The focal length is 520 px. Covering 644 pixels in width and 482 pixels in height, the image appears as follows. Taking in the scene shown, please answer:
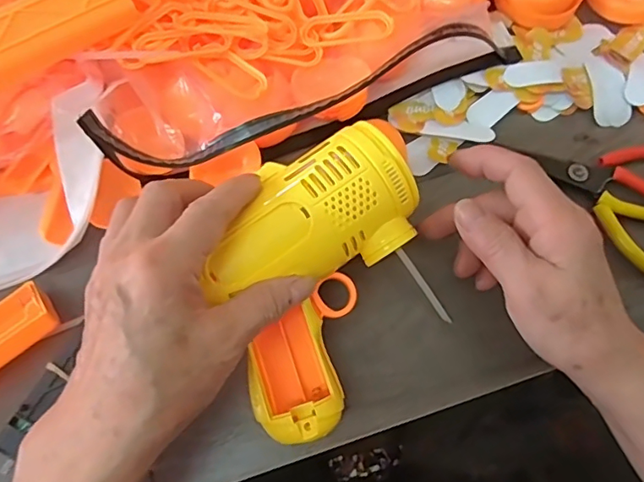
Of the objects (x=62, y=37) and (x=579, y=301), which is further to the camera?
(x=62, y=37)

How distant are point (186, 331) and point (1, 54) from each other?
0.556 ft

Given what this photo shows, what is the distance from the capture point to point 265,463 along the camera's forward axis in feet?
0.91

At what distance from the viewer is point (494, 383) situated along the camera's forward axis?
0.28m

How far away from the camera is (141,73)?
30.1cm

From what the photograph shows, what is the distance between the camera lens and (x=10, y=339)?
0.926ft

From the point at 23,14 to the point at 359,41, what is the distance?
179 millimetres

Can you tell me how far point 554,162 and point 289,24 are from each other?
182mm

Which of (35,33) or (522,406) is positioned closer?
(35,33)

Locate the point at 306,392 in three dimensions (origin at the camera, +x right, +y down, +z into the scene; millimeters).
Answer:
(-8, 80, 274)

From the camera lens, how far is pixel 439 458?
43.3 cm

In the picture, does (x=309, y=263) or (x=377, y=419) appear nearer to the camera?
(x=309, y=263)

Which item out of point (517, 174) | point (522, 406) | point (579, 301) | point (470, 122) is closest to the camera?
point (579, 301)

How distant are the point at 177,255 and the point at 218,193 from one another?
4.1 cm

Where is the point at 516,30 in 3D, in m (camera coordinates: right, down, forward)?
(0.133, -0.144, 0.358)

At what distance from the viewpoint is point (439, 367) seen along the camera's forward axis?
11.56 inches

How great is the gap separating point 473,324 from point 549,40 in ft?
0.67

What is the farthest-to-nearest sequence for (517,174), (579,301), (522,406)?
(522,406) → (517,174) → (579,301)

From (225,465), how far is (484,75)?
28.5cm

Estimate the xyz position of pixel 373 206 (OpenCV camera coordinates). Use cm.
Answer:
(2.5, -1.7, 25.7)

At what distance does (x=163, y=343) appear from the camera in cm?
19.9

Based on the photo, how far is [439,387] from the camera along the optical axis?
0.29 m

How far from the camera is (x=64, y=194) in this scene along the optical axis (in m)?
0.31
